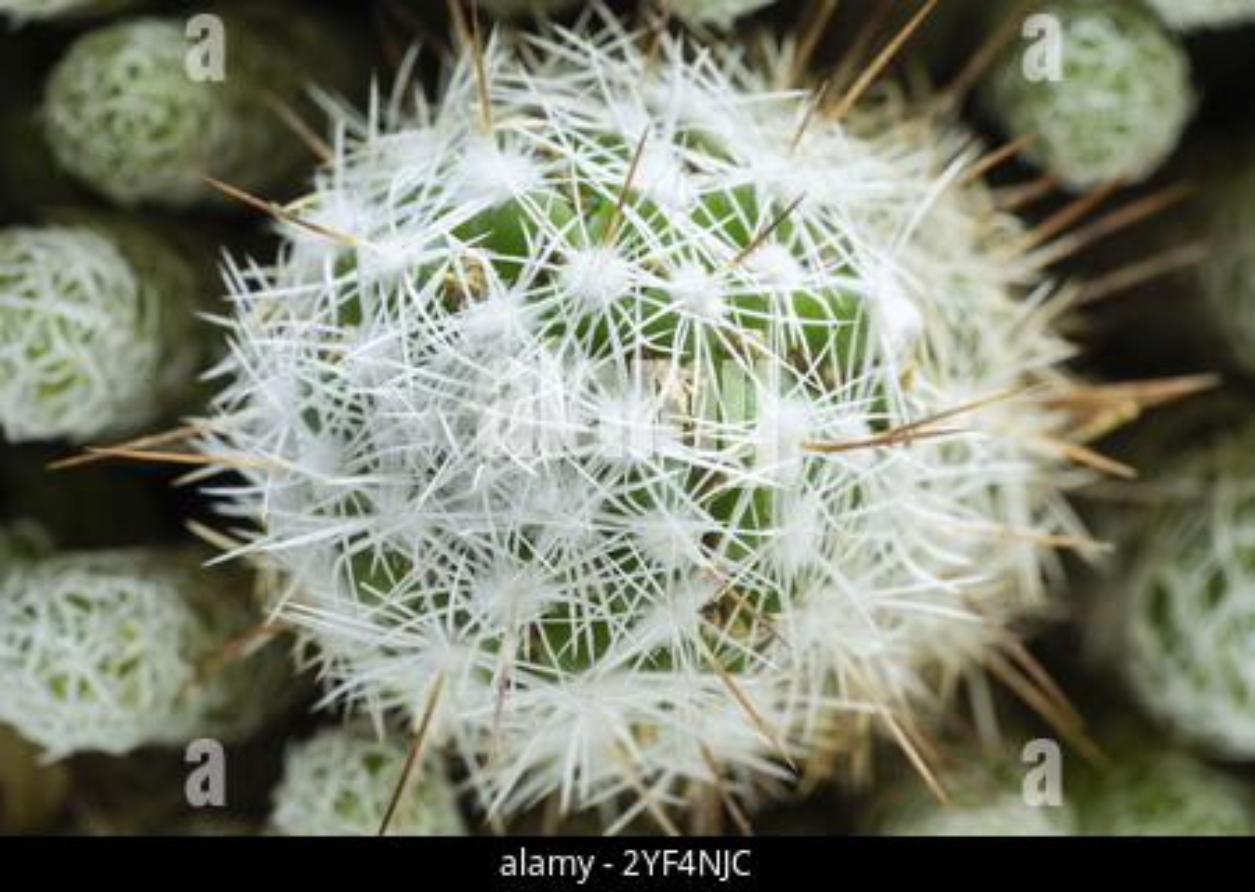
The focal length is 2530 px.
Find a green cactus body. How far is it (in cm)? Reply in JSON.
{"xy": [361, 790], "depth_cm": 15.0}
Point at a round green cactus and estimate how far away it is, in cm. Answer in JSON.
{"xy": [969, 809], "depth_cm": 15.9}
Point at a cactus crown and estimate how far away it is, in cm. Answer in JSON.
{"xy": [640, 419], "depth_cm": 13.2}
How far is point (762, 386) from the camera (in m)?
0.14
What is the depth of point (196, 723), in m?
0.15
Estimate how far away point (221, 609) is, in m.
0.16
